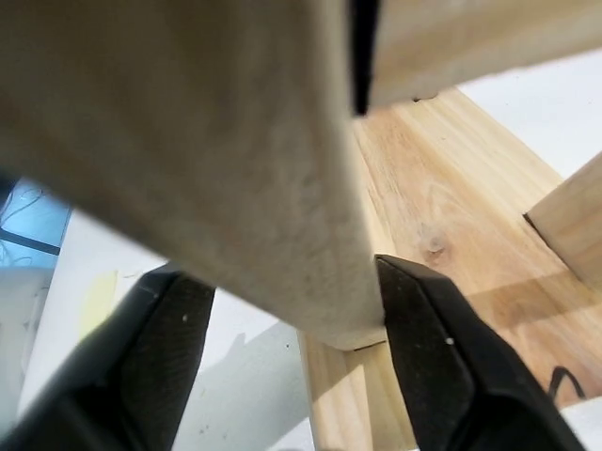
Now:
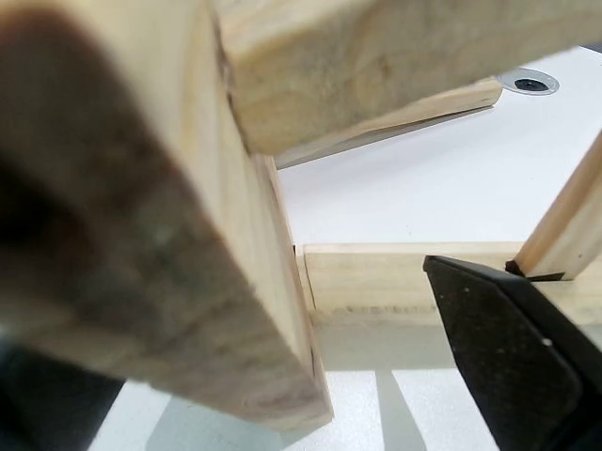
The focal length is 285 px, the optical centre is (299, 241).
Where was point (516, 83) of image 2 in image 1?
out of view
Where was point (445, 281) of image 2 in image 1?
on the gripper
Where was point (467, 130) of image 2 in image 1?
out of view
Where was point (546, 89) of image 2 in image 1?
out of view
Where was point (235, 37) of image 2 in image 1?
out of view
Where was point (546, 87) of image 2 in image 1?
out of view
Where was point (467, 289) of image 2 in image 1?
on the gripper
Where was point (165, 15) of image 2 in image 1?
out of view
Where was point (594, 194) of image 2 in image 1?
out of view
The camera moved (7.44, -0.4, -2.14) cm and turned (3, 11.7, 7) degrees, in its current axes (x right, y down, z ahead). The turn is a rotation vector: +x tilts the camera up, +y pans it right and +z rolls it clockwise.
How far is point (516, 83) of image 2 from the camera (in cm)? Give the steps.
In image 1: out of view, so can't triangulate
Depth by eye ≈ 31.1 cm
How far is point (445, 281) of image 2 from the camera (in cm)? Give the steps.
In image 1: it moves with the camera, so can't triangulate
Depth by eye ≈ 9.1 cm
